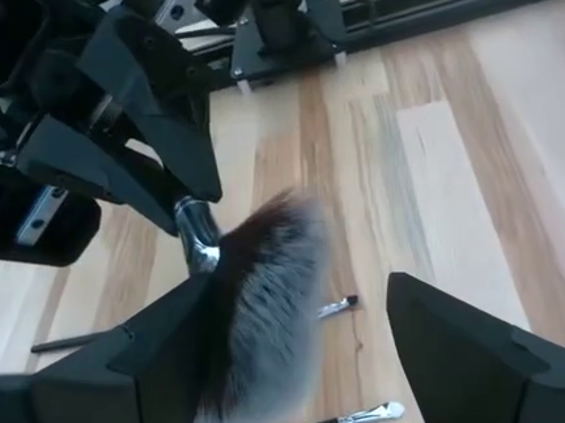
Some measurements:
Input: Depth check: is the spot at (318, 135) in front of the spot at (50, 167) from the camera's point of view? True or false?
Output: False.
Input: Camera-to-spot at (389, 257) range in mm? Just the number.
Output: 292
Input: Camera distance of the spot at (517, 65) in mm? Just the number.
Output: 366
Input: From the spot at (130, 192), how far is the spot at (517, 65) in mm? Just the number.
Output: 352
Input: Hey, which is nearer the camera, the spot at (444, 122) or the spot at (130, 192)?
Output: spot at (130, 192)
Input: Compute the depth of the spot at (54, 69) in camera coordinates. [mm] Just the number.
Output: 161
